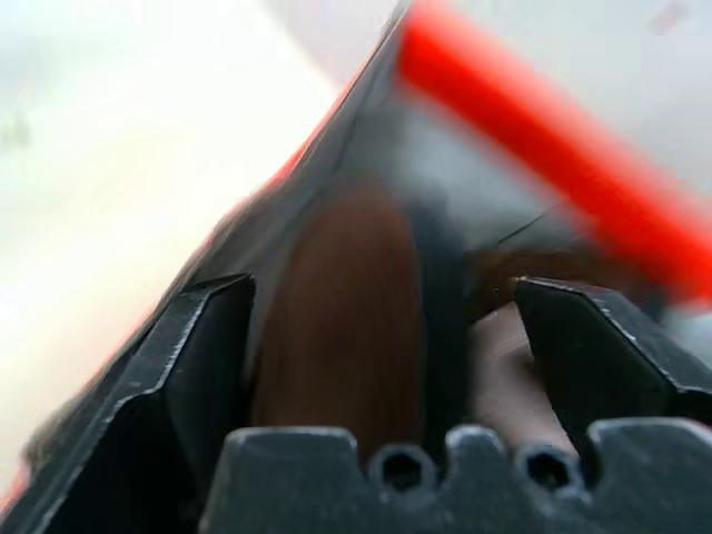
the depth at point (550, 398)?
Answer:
Approximately 8.4 centimeters.
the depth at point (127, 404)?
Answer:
Approximately 5.6 centimeters.
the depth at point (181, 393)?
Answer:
Approximately 6.1 centimeters.
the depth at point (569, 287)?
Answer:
Approximately 7.9 centimeters.
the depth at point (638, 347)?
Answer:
Approximately 6.3 centimeters.
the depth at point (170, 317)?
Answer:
Approximately 7.1 centimeters.
